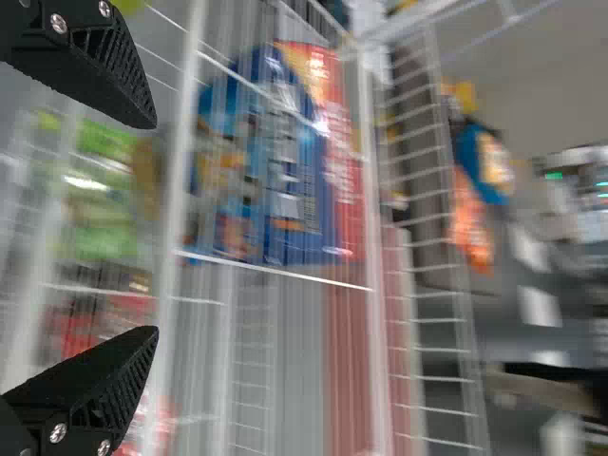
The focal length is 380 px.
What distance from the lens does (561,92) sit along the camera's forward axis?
1.501 meters

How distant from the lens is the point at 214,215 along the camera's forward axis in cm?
43.2

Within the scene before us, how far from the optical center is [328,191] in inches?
17.02

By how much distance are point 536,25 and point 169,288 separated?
1.658 metres

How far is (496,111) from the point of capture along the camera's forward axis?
1.634 metres

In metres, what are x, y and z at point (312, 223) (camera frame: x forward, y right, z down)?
(0.422, 0.004, -0.002)

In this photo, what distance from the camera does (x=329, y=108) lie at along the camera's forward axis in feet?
1.470

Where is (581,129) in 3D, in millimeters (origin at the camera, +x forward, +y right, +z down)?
(1649, 1217, -429)

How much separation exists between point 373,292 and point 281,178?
16.4cm

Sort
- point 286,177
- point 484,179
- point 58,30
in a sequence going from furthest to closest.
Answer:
point 484,179
point 286,177
point 58,30

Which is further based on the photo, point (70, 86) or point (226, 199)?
point (226, 199)

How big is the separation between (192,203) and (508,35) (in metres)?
1.509

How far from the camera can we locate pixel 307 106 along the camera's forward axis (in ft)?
1.421

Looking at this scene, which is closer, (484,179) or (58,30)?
(58,30)

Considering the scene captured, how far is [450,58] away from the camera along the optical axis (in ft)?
5.019

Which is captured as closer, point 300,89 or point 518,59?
point 300,89

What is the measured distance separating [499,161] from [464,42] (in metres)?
0.538

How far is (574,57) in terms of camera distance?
1.374m

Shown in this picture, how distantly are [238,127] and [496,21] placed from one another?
4.681 ft

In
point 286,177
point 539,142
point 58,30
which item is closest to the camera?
point 58,30

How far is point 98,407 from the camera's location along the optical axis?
0.104 m

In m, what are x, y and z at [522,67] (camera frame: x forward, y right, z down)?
(1.460, 0.842, -0.624)
